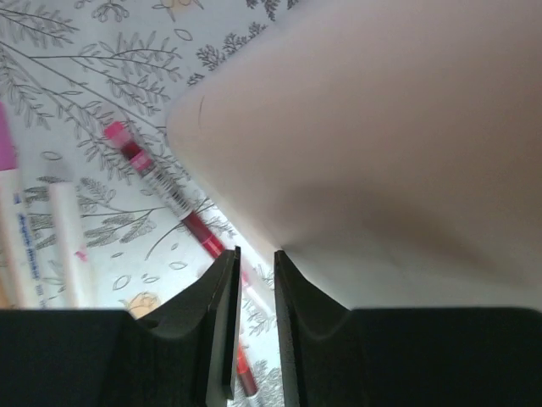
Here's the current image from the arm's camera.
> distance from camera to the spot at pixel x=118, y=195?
18.5 cm
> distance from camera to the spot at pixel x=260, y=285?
22.3 cm
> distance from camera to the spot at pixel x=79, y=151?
17.4 cm
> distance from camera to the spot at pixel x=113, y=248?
18.7 cm
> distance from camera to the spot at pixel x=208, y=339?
7.4 cm
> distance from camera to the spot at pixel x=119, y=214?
18.6 cm
